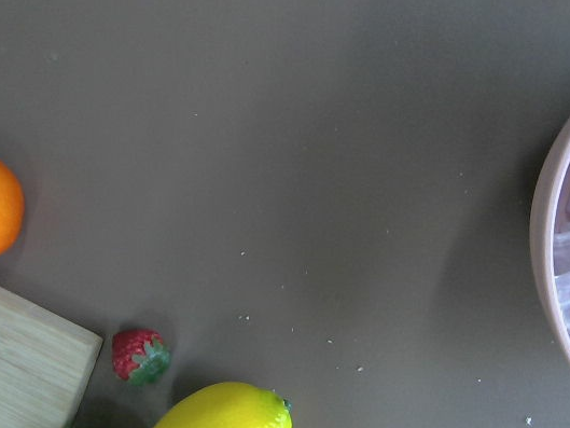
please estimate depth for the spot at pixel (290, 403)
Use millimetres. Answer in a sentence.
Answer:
The depth of the spot at pixel (290, 403) is 311 mm.
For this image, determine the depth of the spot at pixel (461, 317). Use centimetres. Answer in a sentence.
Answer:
The range from the camera to the spot at pixel (461, 317) is 29.2 cm.
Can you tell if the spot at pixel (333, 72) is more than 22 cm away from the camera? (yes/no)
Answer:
Yes.
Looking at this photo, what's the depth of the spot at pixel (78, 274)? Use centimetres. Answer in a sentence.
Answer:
The spot at pixel (78, 274) sits 32.3 cm from the camera.
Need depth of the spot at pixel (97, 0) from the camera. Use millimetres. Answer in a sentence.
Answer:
Looking through the camera, the spot at pixel (97, 0) is about 306 mm away.
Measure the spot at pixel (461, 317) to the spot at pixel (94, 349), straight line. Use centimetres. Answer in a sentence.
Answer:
The spot at pixel (461, 317) and the spot at pixel (94, 349) are 22.4 cm apart.
